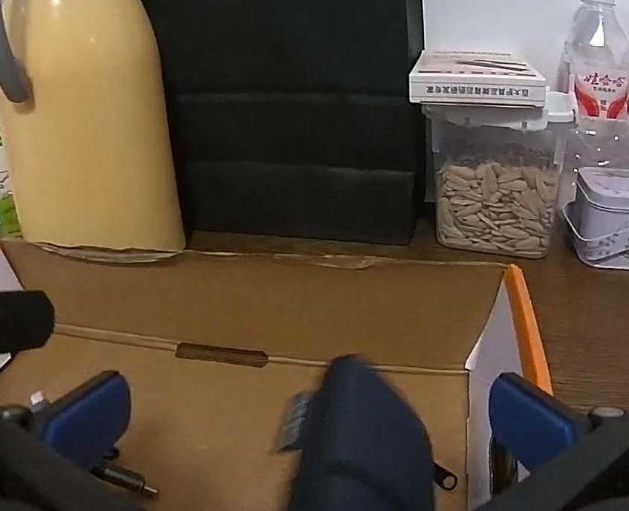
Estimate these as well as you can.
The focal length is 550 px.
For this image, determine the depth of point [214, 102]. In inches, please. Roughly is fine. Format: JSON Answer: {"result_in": 18}
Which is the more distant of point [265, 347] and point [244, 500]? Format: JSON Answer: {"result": "point [265, 347]"}
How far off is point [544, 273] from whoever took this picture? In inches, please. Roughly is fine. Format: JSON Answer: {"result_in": 16}
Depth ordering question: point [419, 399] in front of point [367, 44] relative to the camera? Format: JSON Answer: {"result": true}
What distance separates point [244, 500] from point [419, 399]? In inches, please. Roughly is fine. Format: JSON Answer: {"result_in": 4}
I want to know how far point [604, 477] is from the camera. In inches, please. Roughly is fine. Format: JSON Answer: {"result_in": 3}
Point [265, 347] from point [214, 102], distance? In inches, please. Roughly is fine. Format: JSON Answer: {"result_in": 10}
